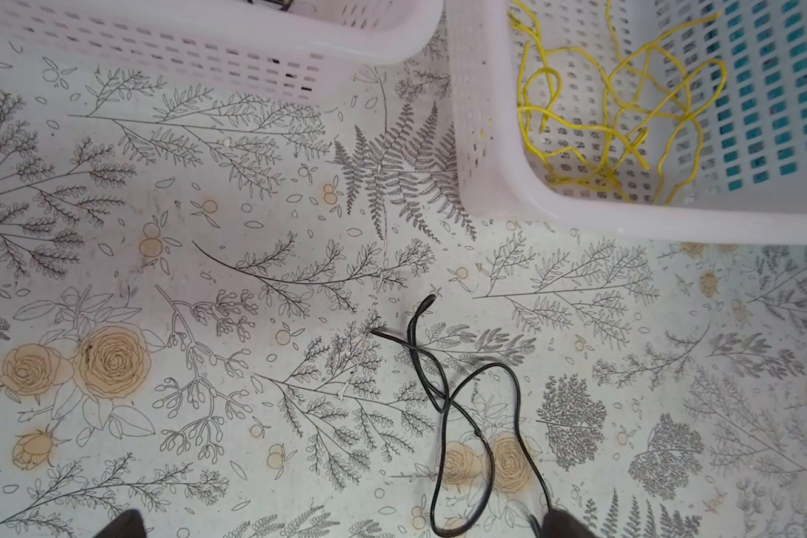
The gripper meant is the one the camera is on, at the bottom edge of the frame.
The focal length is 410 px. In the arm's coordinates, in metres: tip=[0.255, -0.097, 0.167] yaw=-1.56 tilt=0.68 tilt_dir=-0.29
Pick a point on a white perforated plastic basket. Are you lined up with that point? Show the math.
White perforated plastic basket: pixel (786, 182)
Spot straight below the gripper: (281, 439)
Offset right in the image ≈ 0.325 m
Offset up in the image ≈ 0.153 m
Image right, in the arm's axes = (cos(yaw), sin(yaw)) = (cos(-1.56), sin(-1.56)) = (0.011, -1.000)
Image up, in the arm's axes = (-sin(yaw), cos(yaw)) = (1.000, 0.011)
Move = offset right * image right + offset up * image up = 0.325 * (0.011, -1.000) + 0.153 * (1.000, 0.011) = (0.157, -0.323) m
Target = tip + move = (0.255, -0.097) + (0.157, -0.323) = (0.412, -0.420) m
Distance to move = sqrt(0.157^2 + (-0.323)^2) = 0.359 m
Lined up (within 0.02 m)? 0.359 >= 0.02, so no
